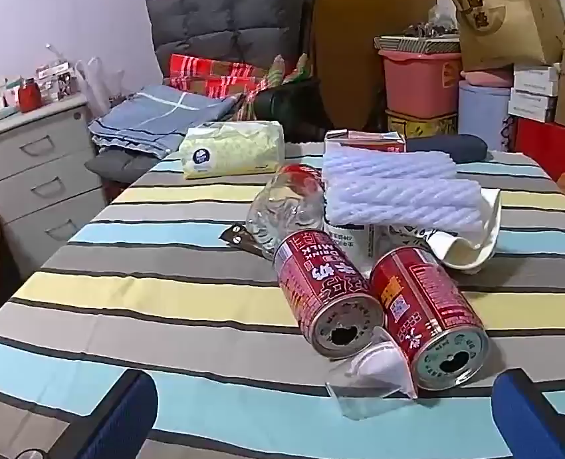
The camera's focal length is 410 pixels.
- Depth of point [233, 93] from the viewer?
- 0.973 meters
- How far is point [334, 98] from where the picture was taken?
- 1.179 meters
- does the camera sit more than 0.5 meters from point [371, 417]
Yes or no?
- no
- Looking at this photo, is point [436, 72] or point [437, 329] farther from where the picture was taken?
- point [436, 72]
- If you stretched a string from point [436, 72] straight to point [437, 329], how long would it be?
- 1.071 meters
- Would point [385, 163] be farther from the viewpoint than point [195, 28]? Yes or no?
- no
- Taking depth into account, what's the distance between point [385, 163] and point [233, 93]?
- 0.745 meters
